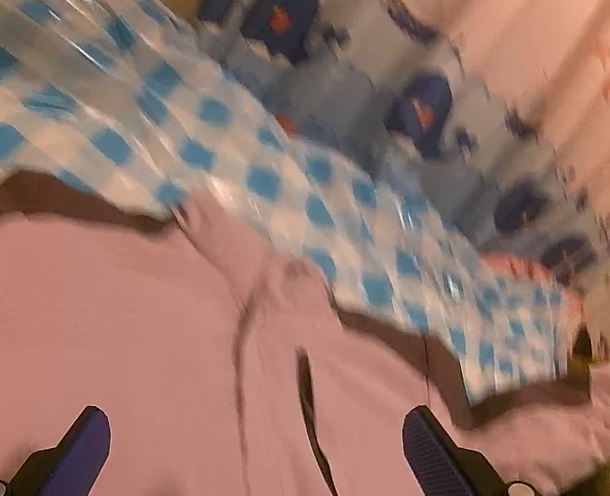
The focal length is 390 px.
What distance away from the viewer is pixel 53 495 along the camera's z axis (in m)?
0.060

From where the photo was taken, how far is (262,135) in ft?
2.181

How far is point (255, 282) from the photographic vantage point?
1.249 ft

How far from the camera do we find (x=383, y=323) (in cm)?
44.2

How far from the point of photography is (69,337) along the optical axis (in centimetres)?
19.5

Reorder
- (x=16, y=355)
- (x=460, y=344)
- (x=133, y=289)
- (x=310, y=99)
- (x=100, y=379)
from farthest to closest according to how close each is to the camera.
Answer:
(x=310, y=99) > (x=460, y=344) > (x=133, y=289) > (x=100, y=379) > (x=16, y=355)

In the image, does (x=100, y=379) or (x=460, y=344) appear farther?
(x=460, y=344)

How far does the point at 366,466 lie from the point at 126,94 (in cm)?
52.0

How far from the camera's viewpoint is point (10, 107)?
1.155ft

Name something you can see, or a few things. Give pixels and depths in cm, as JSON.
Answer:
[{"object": "checked sheet", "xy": [105, 100], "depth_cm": 44.7}]

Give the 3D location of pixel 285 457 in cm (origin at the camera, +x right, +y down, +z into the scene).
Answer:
(-1.0, 13.6, 22.9)

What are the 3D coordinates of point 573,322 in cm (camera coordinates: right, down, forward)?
(98.6, 22.2, 115.4)

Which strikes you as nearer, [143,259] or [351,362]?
[143,259]

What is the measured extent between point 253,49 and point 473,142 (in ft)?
2.003

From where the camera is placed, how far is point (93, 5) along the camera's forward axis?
17.31 inches

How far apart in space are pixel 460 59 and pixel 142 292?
37.25 inches

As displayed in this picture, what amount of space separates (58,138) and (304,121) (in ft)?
2.113

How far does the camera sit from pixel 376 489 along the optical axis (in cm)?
24.6
